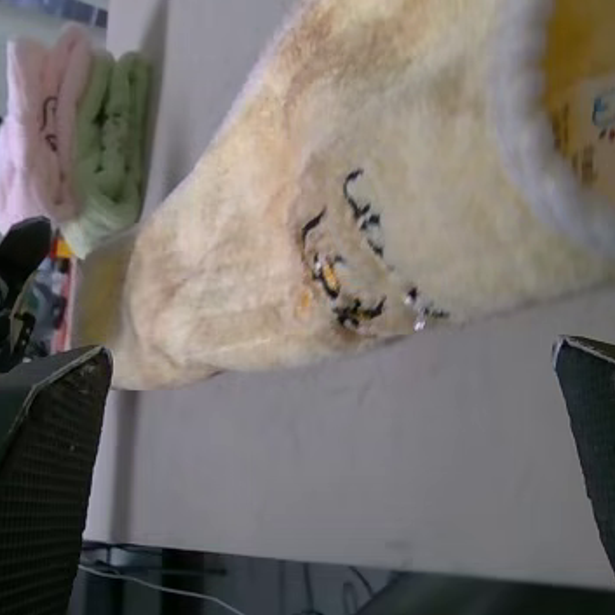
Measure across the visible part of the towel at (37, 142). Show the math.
Physical size ≈ 12.5 cm
Endpoints: (32, 215), (45, 47)
Size in pixels = sqrt((45 - 32)^2 + (215 - 47)^2) = 169 px
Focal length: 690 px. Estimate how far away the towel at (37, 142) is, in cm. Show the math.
Distance = focal length * physical size / size in pixels = 690 * 12.5 / 169 = 51.0 cm
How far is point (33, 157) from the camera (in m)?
0.498
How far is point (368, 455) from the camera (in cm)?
19.6
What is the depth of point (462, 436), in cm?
15.7
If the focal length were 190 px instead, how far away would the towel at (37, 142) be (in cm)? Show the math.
Distance = focal length * physical size / size in pixels = 190 * 12.5 / 169 = 14.1 cm
